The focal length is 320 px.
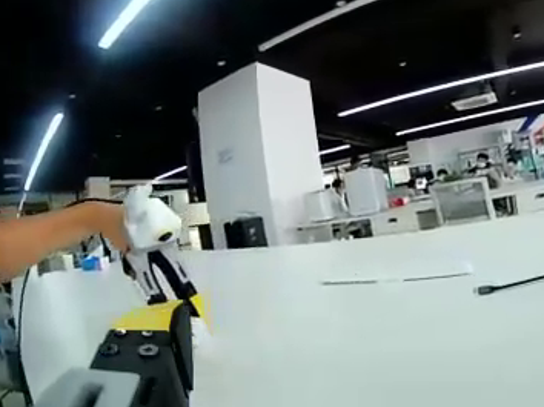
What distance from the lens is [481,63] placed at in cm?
386.2

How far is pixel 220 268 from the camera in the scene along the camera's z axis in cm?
115.5

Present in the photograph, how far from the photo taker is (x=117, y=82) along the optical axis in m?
3.764

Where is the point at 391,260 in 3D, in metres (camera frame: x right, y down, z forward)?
(0.277, 0.140, 0.726)

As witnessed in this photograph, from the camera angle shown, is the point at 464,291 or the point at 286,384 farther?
the point at 464,291

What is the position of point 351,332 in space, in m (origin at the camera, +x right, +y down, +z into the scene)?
(0.089, 0.162, 0.373)

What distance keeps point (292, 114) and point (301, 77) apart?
869mm

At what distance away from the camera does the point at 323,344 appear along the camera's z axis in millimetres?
356

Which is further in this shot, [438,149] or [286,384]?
[438,149]

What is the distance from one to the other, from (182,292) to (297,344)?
185 millimetres

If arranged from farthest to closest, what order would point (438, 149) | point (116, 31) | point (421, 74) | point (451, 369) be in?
point (438, 149) → point (421, 74) → point (116, 31) → point (451, 369)

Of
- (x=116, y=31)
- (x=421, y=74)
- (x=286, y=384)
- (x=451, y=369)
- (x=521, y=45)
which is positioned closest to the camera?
(x=451, y=369)

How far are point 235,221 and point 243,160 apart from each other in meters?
0.720

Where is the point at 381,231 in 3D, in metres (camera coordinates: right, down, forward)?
(0.909, 0.241, 2.596)

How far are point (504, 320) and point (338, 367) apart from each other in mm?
185

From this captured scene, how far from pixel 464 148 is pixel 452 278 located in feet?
18.053

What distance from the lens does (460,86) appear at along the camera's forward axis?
445.9cm

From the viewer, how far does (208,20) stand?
115.14 inches

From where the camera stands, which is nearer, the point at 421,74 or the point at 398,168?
the point at 421,74

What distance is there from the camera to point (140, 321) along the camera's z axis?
105 millimetres

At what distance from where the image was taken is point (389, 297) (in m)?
0.470

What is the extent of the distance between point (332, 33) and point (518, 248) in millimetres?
3477

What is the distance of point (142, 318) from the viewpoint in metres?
0.107
